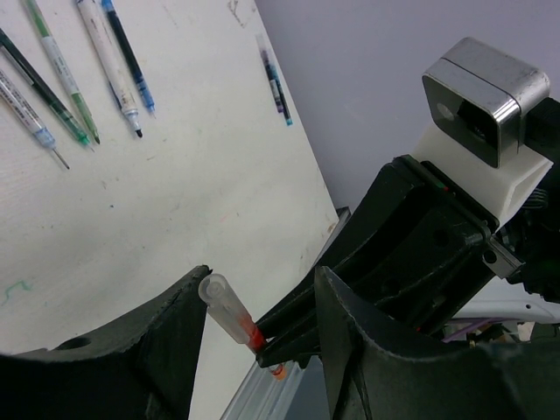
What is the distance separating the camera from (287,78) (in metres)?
0.709

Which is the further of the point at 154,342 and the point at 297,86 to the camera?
the point at 297,86

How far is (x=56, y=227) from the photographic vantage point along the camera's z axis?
0.262 meters

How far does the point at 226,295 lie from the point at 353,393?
0.069m

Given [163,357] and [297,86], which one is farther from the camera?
[297,86]

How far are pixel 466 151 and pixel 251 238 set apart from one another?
345 mm

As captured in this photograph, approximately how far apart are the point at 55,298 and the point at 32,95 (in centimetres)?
16.0

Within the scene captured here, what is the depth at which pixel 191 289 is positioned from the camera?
4.50 inches

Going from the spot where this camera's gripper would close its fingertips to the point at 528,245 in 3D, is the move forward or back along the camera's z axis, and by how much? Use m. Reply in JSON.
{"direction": "forward", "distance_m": 0.060}

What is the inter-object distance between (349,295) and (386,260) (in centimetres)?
6.7

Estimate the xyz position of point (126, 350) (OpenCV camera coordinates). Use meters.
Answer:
(-0.031, 0.027, 0.067)

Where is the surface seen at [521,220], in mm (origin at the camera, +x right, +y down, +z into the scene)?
(142, 4, 202)

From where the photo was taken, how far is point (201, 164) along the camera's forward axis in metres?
0.417

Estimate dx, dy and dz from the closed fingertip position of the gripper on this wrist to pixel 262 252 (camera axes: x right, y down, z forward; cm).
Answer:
(-2.5, 3.2, 33.8)

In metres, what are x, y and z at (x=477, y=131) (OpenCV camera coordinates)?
(0.079, -0.033, 0.140)

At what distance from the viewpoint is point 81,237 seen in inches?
10.91

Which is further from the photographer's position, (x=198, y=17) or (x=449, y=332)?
(x=449, y=332)

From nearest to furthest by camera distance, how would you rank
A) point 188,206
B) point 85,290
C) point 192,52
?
point 85,290 → point 188,206 → point 192,52

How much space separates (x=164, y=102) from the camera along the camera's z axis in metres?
0.385

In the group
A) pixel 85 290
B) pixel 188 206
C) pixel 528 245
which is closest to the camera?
pixel 528 245

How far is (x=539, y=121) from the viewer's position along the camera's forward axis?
12.2cm

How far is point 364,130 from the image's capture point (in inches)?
27.49

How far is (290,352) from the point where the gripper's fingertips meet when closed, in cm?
5.8

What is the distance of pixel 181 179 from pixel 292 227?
0.778 ft

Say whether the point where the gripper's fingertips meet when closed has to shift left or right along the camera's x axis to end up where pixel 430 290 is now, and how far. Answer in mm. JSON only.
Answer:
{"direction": "right", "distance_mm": 77}

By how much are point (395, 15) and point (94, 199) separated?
573mm

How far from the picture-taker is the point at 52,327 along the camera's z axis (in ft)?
0.809
